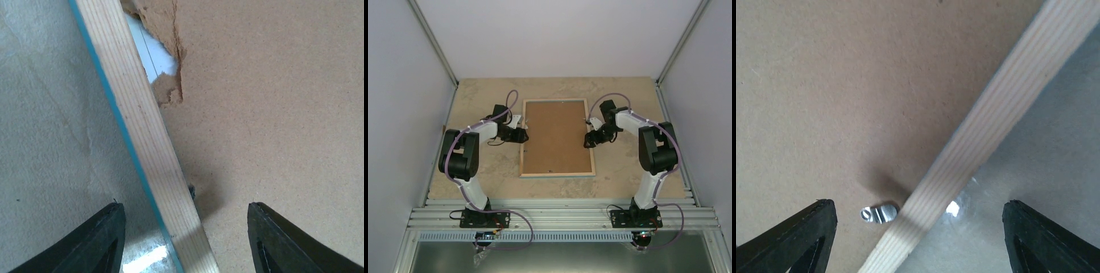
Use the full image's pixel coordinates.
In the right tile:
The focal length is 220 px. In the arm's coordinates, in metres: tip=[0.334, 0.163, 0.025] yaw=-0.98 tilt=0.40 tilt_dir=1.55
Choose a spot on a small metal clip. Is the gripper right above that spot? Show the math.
Small metal clip: at (879, 213)
Where the gripper would land: (926, 201)
Gap right in the image ≈ -0.028 m
Gap up in the image ≈ -0.015 m
Image right, in the arm's axes = (cos(yaw), sin(yaw)) = (cos(-0.98), sin(-0.98)) = (0.557, -0.830)
Image up, in the arm's axes = (-sin(yaw), cos(yaw)) = (0.830, 0.557)
Move = gap right × image right + gap up × image up = -0.028 × (0.557, -0.830) + (-0.015) × (0.830, 0.557) = (-0.028, 0.015) m
Goal = tip + move = (0.334, 0.163) + (-0.028, 0.015) = (0.306, 0.178) m
Length of the move = √((-0.028)² + 0.015²) = 0.032 m
Lined up (within 0.02 m)? 0.032 ≥ 0.02, so no
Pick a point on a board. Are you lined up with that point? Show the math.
Board: at (838, 85)
Where the gripper would land: (926, 201)
Gap right in the image ≈ -0.051 m
Gap up in the image ≈ 0.053 m
Image right, in the arm's axes = (cos(yaw), sin(yaw)) = (cos(-0.98), sin(-0.98)) = (0.557, -0.830)
Image up, in the arm's axes = (-sin(yaw), cos(yaw)) = (0.830, 0.557)
Move = gap right × image right + gap up × image up = -0.051 × (0.557, -0.830) + 0.053 × (0.830, 0.557) = (0.016, 0.072) m
Goal = tip + move = (0.334, 0.163) + (0.016, 0.072) = (0.350, 0.235) m
Length of the move = √(0.016² + 0.072²) = 0.074 m
Lined up (within 0.02 m)? 0.074 ≥ 0.02, so no
